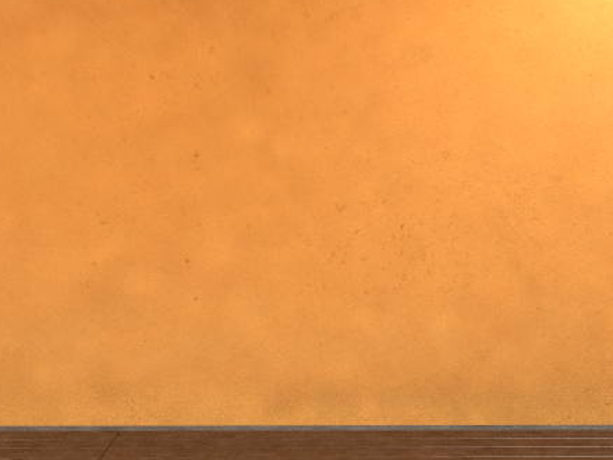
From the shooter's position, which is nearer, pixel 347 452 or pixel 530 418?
pixel 347 452

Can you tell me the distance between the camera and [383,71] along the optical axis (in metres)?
6.05

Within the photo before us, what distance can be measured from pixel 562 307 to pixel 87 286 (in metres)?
2.36

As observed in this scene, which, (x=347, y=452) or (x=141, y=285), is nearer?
(x=347, y=452)

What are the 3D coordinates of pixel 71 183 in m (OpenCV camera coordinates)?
(-1.14, -0.24, 6.24)

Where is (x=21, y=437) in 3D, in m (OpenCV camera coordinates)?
(-1.34, 0.97, 6.20)

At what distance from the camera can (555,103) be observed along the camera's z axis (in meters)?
6.01

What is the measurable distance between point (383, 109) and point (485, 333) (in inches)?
48.5

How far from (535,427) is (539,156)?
53.3 inches

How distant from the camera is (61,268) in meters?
6.30

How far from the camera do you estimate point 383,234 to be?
616 cm

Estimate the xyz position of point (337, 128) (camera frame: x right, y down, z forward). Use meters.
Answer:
(0.15, -0.50, 6.11)

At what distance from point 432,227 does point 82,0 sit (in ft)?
6.70

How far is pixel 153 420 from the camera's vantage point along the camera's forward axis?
6373 millimetres

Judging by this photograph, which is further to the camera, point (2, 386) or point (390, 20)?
point (2, 386)

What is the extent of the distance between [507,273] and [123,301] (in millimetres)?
1908

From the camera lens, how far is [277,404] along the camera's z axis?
6319 millimetres

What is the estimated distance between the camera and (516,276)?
6.15 meters

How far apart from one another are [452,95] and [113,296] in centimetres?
194

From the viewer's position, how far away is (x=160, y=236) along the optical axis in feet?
20.5

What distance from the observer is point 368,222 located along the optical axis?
20.2ft
